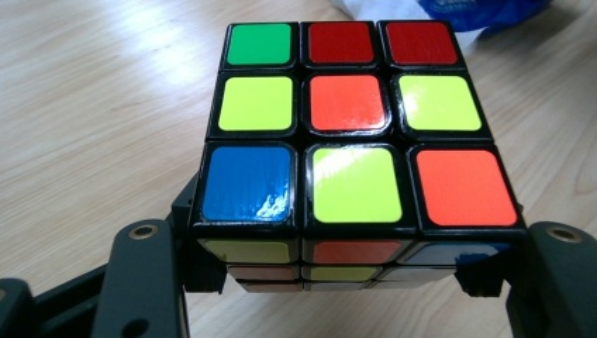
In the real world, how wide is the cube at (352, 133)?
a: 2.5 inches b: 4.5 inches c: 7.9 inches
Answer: a
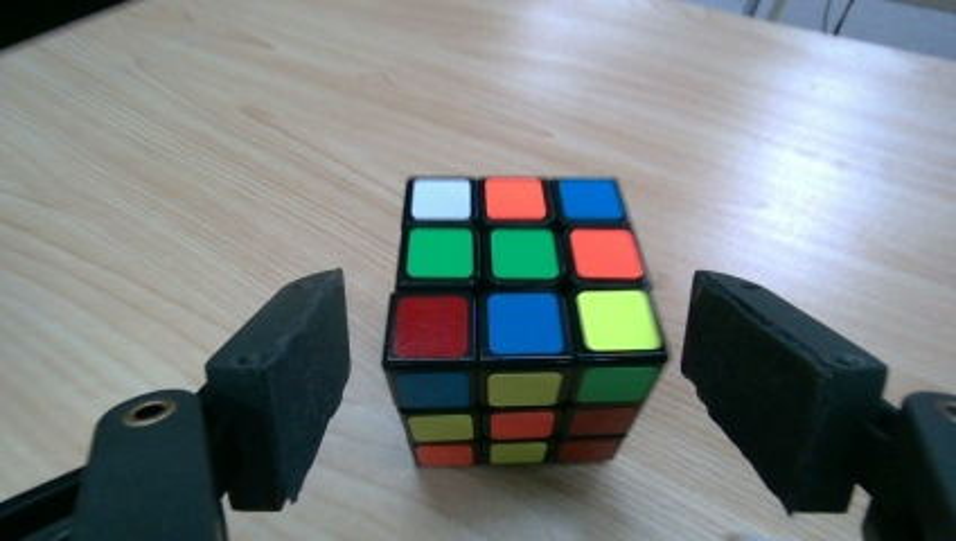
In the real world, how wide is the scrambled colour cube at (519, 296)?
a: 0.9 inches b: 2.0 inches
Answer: b
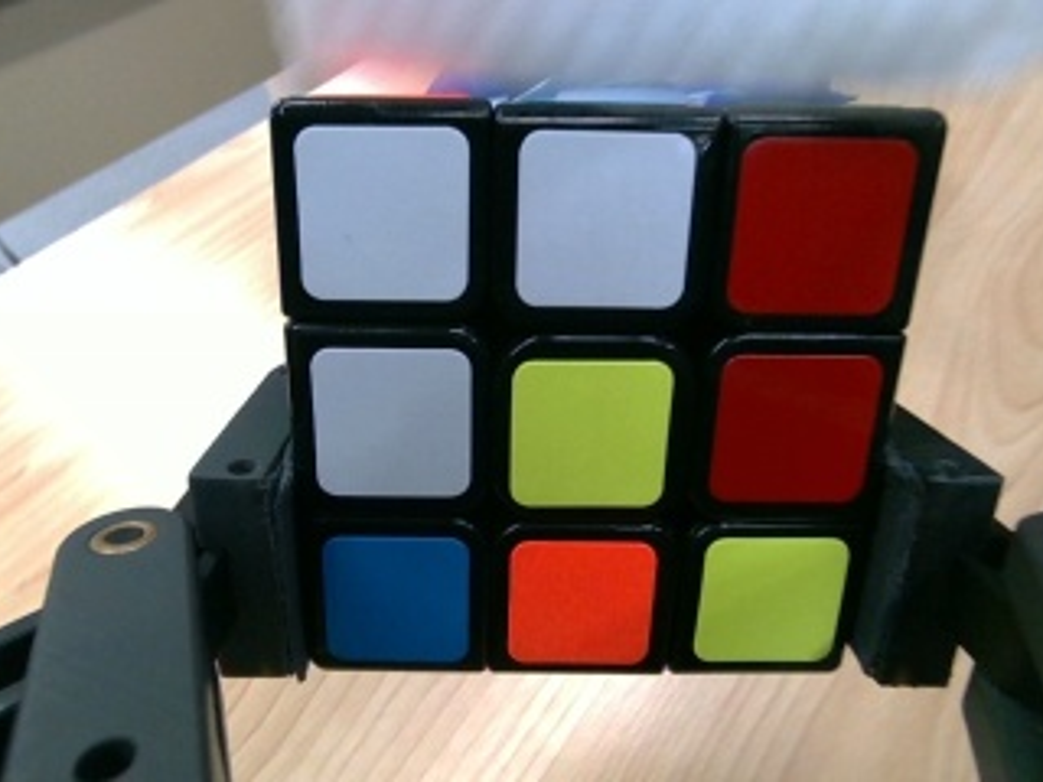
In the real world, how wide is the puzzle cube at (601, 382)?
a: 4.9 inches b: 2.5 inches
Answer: b
